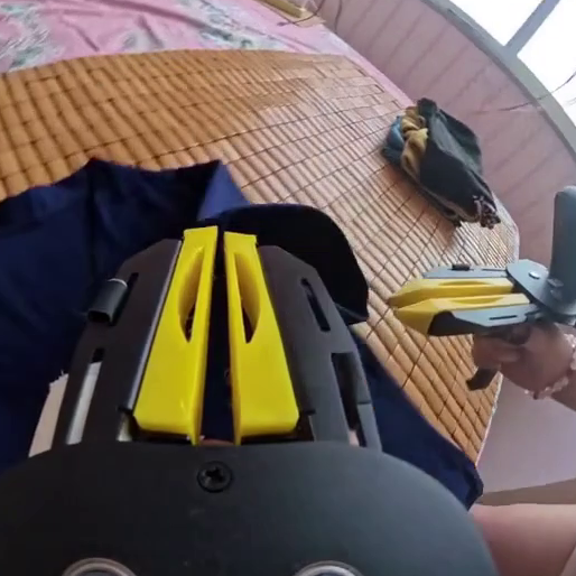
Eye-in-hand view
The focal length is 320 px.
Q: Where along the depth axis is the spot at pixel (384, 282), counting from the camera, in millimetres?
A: 518 millimetres
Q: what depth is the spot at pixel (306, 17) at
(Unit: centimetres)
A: 107.6 centimetres
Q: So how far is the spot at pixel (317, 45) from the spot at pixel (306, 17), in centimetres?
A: 30.1 centimetres
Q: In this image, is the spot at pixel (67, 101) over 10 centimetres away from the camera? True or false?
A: True
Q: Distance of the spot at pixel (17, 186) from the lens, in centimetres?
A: 25.5 centimetres
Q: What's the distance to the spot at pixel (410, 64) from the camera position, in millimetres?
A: 1533 millimetres
